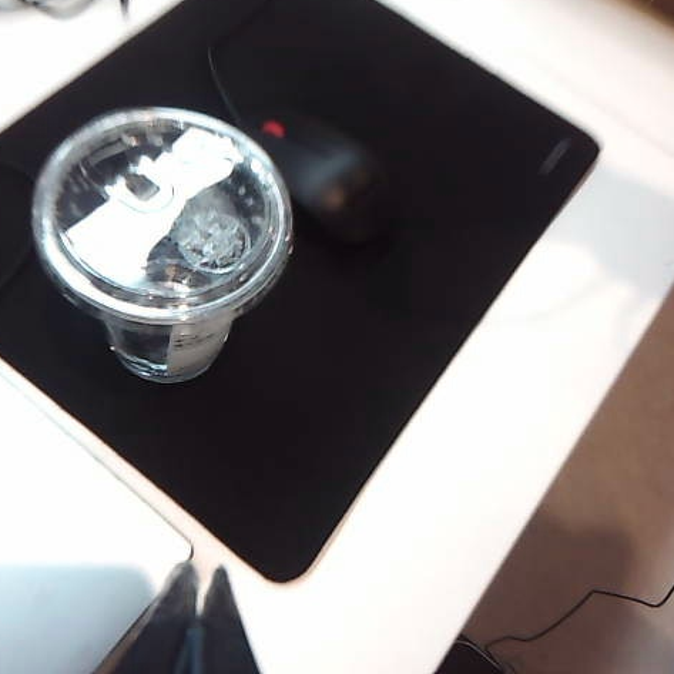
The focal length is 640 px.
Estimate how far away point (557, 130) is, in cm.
44.1
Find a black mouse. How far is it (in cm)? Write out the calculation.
Location: (332, 175)
Opposite edges: (269, 114), (383, 228)
Size in the image = √((383 − 269)² + (228 − 114)²) = 161 px
Real size ≈ 9.7 cm
Depth = focal length × real size / size in the image = 640 × 9.7 / 161 = 38.6 cm
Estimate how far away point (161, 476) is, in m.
0.31
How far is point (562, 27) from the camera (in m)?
0.49
